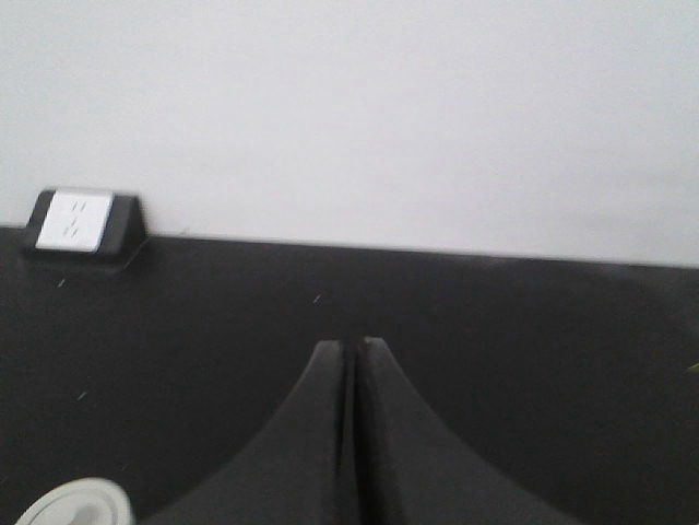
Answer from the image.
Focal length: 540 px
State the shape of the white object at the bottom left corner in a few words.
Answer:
round, cut off by the edge
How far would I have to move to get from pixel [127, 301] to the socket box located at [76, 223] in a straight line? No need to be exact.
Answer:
0.18 meters
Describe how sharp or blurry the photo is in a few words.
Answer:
slightly blurry, soft focus
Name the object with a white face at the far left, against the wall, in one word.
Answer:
outlet
